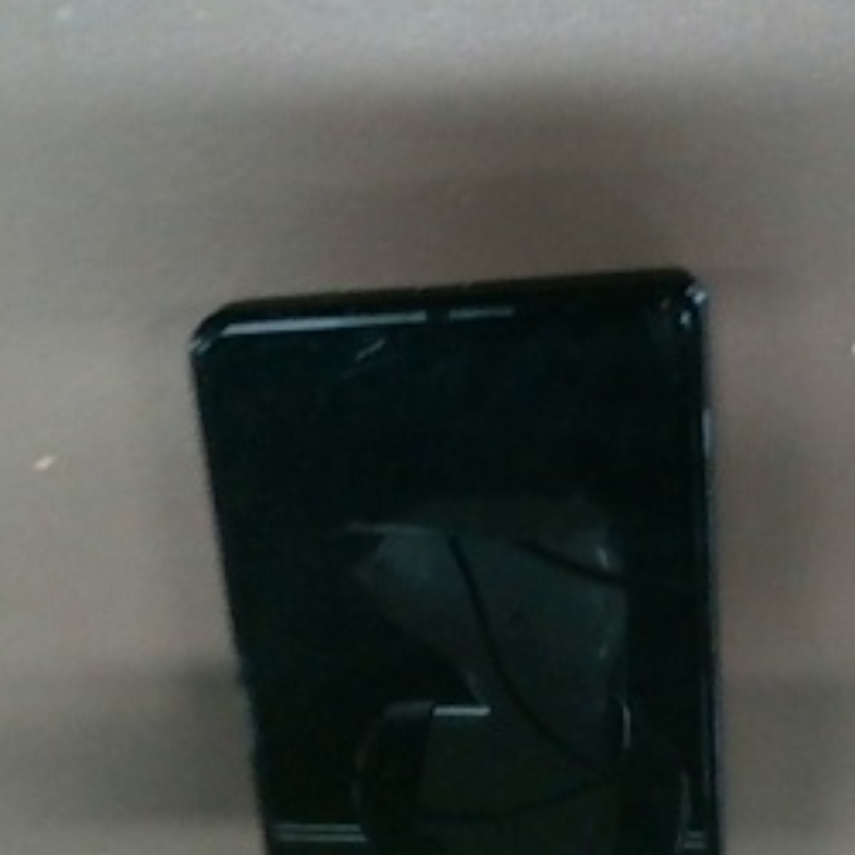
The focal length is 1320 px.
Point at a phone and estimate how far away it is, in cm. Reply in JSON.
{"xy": [458, 471], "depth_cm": 18.5}
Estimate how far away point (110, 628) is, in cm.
20.5
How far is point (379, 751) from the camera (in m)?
0.197
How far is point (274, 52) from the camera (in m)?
0.179
